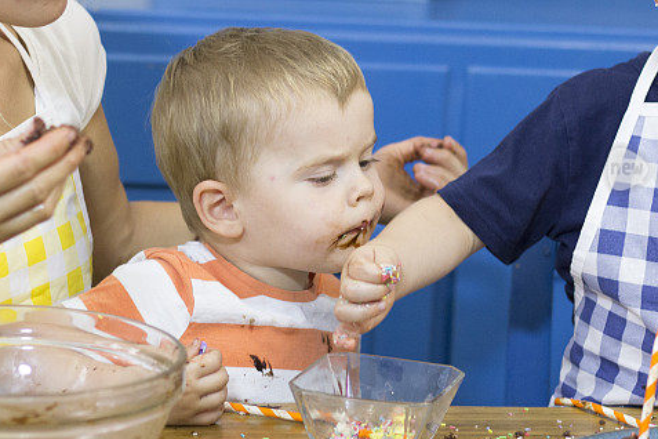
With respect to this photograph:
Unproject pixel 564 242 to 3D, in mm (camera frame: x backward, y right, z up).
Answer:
(-1432, 283, -27)

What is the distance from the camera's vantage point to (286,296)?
1349mm

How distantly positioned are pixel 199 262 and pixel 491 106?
79 cm

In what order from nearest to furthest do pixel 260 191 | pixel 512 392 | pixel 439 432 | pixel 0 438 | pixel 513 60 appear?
pixel 0 438, pixel 439 432, pixel 260 191, pixel 512 392, pixel 513 60

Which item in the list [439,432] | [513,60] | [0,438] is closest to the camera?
[0,438]

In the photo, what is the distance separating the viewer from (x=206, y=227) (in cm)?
135

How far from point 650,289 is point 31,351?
2.34 ft

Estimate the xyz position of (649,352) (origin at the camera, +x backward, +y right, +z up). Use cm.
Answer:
(-138, 37, -15)

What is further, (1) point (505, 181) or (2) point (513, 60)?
(2) point (513, 60)

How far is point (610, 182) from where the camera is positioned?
1.39 metres

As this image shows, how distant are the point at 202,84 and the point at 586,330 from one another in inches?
21.5

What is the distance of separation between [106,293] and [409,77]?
851 mm

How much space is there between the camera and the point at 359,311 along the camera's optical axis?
1166 millimetres

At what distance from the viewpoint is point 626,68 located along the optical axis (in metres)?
1.41

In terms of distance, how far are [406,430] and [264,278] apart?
43 centimetres

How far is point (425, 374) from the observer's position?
1.06m

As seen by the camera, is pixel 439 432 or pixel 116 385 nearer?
pixel 116 385

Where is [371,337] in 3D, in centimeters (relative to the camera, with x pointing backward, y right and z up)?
(-198, 7, -19)

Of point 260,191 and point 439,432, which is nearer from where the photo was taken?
point 439,432

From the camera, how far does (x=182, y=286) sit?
4.27ft

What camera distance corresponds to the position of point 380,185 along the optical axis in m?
1.34

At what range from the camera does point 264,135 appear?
130cm

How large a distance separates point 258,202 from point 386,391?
320mm
